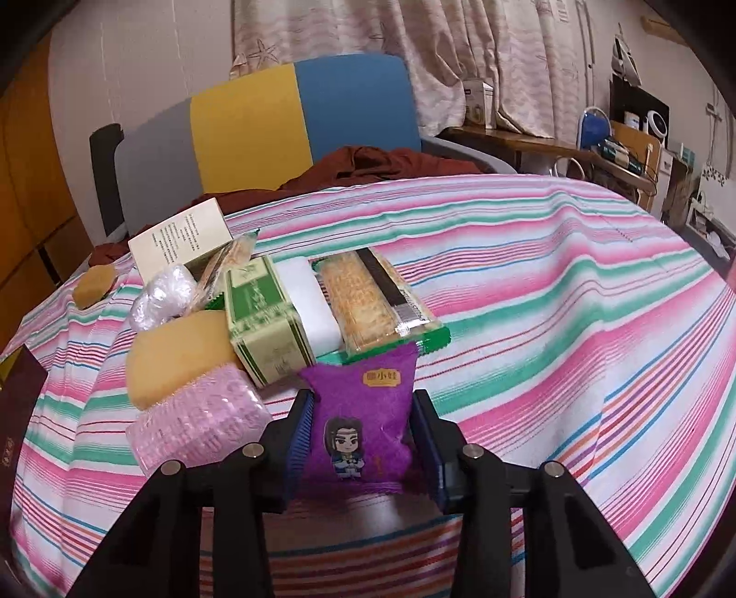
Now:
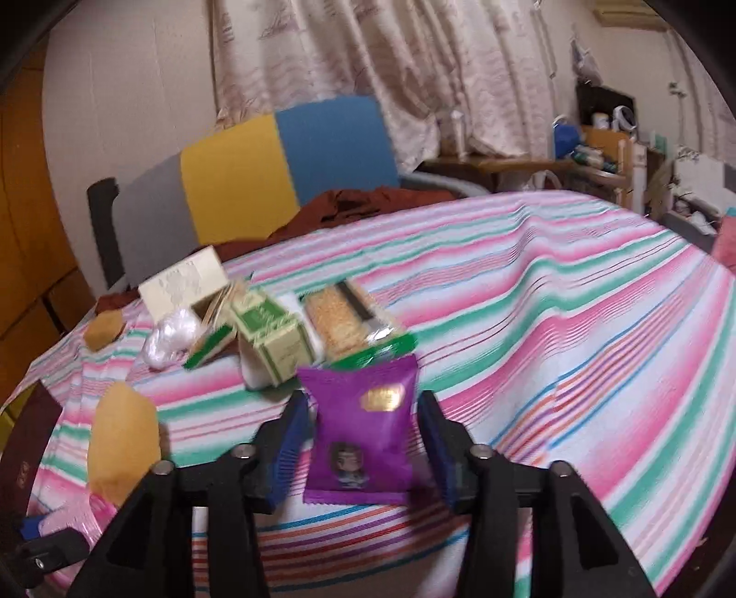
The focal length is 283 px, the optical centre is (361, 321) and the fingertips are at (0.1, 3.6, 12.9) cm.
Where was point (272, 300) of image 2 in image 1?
[273, 274]
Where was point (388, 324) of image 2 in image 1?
[420, 315]
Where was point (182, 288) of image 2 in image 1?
[177, 244]
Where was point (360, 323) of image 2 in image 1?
[388, 308]
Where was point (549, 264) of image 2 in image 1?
[590, 266]
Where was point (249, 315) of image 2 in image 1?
[242, 293]
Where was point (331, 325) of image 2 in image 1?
[352, 304]
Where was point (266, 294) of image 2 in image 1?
[270, 263]
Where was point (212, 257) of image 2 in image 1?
[214, 210]
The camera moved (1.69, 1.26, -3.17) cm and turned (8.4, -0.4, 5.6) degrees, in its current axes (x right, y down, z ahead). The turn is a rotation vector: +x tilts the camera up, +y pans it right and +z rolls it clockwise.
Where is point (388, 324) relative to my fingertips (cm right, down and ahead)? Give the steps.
In image 1: (420, 315)
Lens distortion: small
With the camera's turn undone = (420, 315) rotated by (-8.4, 0.4, -5.6) degrees = (424, 351)
Disparity in x = 424 - 388 = 36 px
Pixels from centre = 424 - 361 = 63 px
Depth = (focal length · move right - pixels from centre · move ahead) / disparity = (283 · 1.69 - 63 · (-3.17)) / 36 = (478.27 - (-199.71)) / 36 = 677.98 / 36 = 18.8 cm
Right of the camera = (x - centre x) · depth / focal length = (388 - 361) · 18.8 / 283 = 1.8 cm
Down from the camera = (y - centre y) · depth / focal length = (324 - 321) · 18.8 / 283 = 0.2 cm
From the fingertips = (right, down, depth) - fingertips = (1.8, 0.2, 18.8) - (0.1, 3.6, 12.9) = (1.7, -3.4, 5.9) cm
Would closing now pinch that exact spot? no
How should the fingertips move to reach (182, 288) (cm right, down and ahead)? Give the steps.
In image 1: (177, 244)
Lens distortion: too large to triangulate
Estimated depth ≈ 25.0 cm
Right of the camera ≈ -18.6 cm
Down from the camera ≈ -3.4 cm
From the fingertips = (right, down, depth) - fingertips = (-18.6, -3.4, 25.0) - (0.1, 3.6, 12.9) = (-18.7, -7.0, 12.1) cm
Would closing now pinch that exact spot? no
